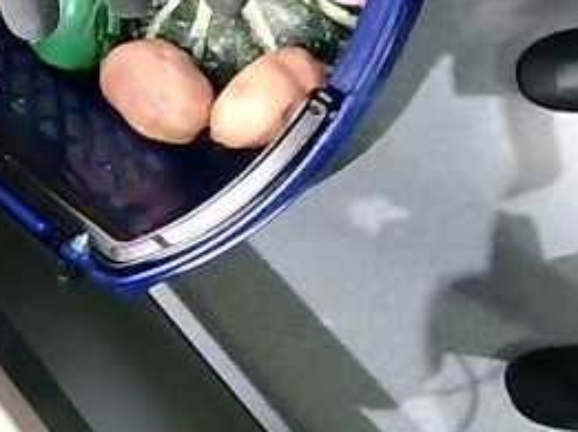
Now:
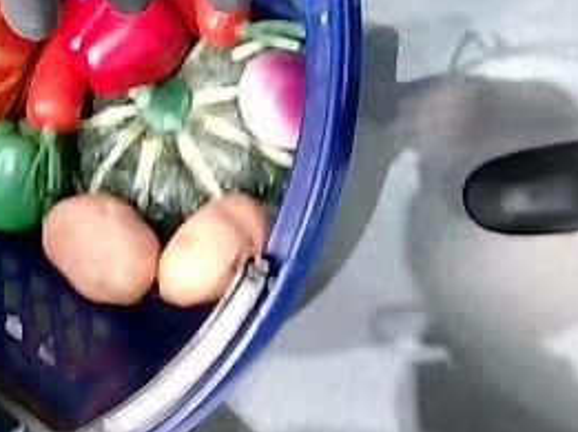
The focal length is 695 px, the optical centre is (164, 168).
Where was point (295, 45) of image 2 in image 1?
out of view
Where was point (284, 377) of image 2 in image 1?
[318, 230]
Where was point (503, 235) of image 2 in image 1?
[550, 110]
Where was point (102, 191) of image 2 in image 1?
[159, 39]
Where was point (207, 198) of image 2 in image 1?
[262, 50]
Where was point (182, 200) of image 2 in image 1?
[238, 52]
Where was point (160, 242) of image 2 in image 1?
[214, 89]
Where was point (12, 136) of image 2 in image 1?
out of view
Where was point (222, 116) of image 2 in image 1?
out of view
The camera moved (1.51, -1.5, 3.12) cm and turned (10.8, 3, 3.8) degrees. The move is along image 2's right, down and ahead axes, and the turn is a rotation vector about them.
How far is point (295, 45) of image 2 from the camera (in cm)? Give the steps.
Match in image 1: out of view, so can't triangulate
Estimated depth ≈ 51.1 cm
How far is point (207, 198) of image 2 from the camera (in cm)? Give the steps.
Match in image 1: (262, 50)
Lens distortion: small
Corrected for the turn = (262, 50) rotated by (-10.8, -3, -3.8) degrees = (220, 177)
Disparity in y = 177 - 198 = -21 px
Pixels from centre = 177 - 168 = 9 px
Depth = (focal length · move down - pixels from centre · move ahead) / disparity = (695 · (-1.5) - 9 · 3.12) / (-21) = (-1042.5 - 28.08) / (-21) = -1070.58 / (-21) = 51.0 cm
